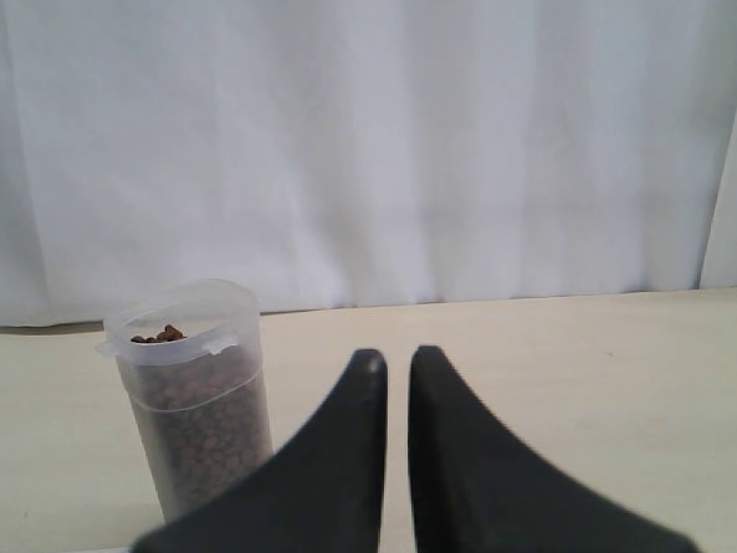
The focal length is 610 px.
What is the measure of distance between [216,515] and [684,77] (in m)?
0.735

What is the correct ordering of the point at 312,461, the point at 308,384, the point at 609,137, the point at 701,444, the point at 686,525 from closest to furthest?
the point at 312,461 → the point at 686,525 → the point at 701,444 → the point at 308,384 → the point at 609,137

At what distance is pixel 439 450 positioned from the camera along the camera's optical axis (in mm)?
81

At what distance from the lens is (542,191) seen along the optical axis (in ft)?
2.321

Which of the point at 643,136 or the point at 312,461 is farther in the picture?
the point at 643,136

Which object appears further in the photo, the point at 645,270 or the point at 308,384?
the point at 645,270

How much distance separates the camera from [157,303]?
413mm

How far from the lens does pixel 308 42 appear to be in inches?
24.85

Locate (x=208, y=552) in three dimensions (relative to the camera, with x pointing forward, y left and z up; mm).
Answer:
(52, 13, -23)

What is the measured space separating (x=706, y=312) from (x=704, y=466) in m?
0.289

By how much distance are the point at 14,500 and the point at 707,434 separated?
54.5 cm

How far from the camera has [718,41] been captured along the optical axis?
64.3cm

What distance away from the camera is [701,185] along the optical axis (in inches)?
27.97

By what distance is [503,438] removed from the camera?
0.274 ft

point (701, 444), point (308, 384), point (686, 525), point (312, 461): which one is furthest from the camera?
point (308, 384)

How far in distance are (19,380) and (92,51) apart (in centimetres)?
34.8

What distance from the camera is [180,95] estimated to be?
64.8 cm

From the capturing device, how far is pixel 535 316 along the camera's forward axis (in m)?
0.717

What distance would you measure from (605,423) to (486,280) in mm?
267

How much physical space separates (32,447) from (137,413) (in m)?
0.235

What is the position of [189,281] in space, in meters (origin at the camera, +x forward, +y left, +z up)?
(0.738, 0.214, -0.006)

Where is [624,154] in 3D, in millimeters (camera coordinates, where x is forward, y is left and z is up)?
(692, -291, 139)

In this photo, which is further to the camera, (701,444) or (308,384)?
(308,384)
